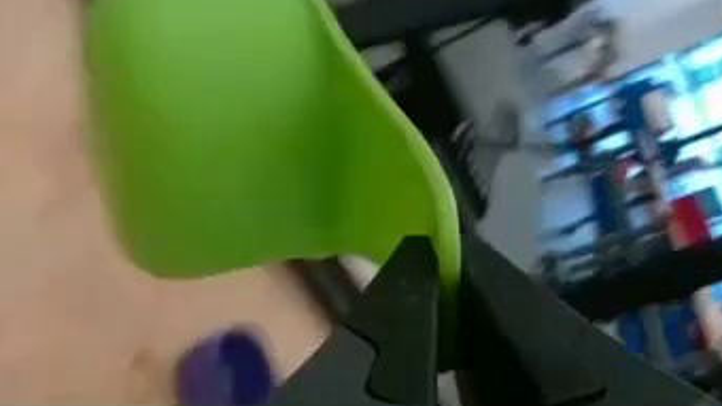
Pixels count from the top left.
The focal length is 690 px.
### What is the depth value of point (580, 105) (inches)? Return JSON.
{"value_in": 188}

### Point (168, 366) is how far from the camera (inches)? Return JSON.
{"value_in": 21}

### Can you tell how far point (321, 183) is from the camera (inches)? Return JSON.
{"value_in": 5}

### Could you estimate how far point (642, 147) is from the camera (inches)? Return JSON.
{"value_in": 180}

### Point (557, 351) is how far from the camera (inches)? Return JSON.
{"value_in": 3}

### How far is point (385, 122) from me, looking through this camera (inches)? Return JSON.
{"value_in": 5}

